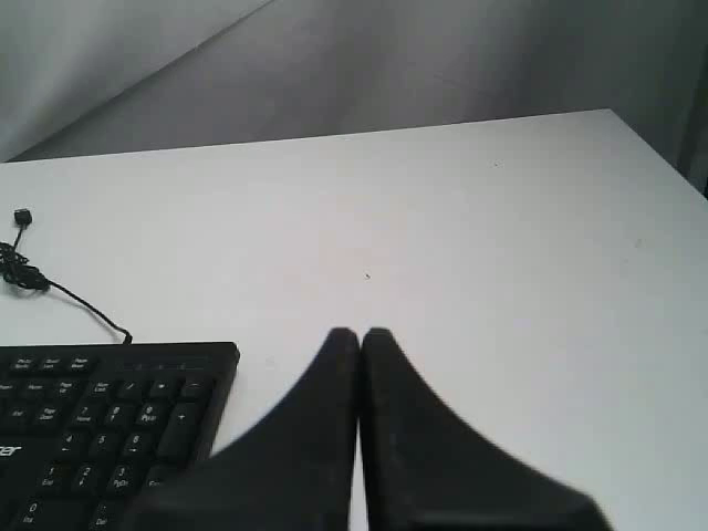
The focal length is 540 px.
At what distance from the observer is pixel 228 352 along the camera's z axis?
0.355 meters

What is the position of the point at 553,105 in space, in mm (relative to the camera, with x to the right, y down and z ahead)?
(312, -214, 853)

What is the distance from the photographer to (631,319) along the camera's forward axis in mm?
379

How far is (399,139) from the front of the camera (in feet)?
2.151

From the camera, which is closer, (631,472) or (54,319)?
(631,472)

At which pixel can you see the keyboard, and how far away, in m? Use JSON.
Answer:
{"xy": [100, 426], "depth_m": 0.309}

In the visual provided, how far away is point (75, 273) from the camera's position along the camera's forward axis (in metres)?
0.477

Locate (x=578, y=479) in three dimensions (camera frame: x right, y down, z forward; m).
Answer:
(0.117, 0.123, 0.287)

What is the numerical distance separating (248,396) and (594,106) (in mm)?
733

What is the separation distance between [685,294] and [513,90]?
0.529m

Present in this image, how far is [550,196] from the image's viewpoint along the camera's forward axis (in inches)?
20.52

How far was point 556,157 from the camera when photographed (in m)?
0.583

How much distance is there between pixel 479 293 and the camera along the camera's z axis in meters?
0.413

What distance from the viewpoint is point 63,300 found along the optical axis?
447mm

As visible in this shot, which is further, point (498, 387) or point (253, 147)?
point (253, 147)

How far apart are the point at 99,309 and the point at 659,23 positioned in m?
0.804

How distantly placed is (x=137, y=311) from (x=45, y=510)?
0.584 feet
